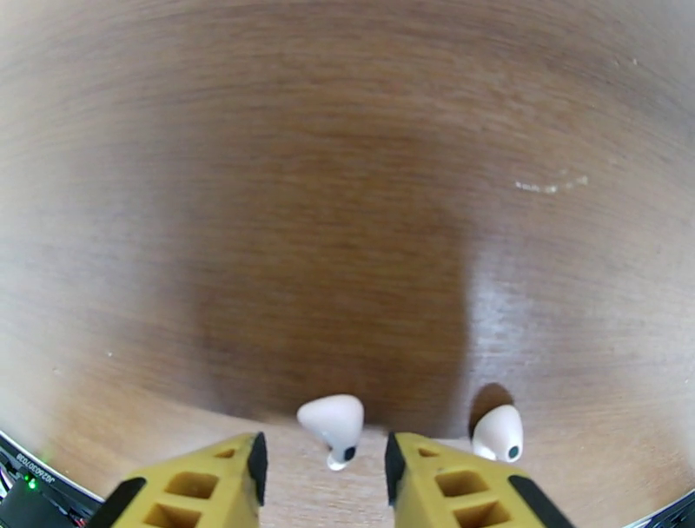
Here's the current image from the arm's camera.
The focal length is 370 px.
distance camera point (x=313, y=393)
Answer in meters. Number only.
0.093

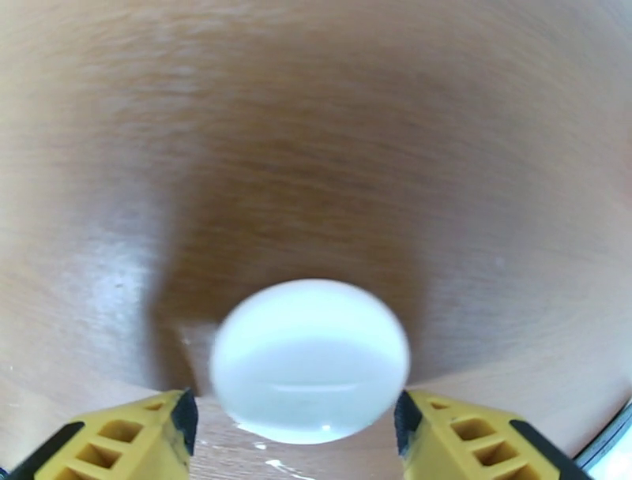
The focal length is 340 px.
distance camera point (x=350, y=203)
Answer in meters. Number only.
0.074

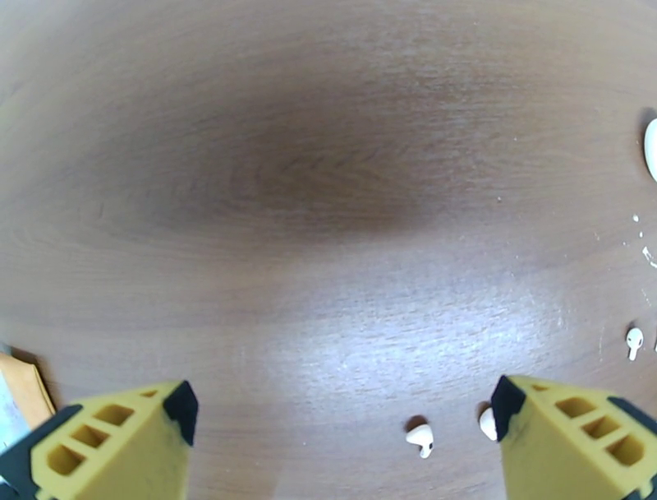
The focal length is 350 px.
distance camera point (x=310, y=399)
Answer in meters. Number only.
0.189

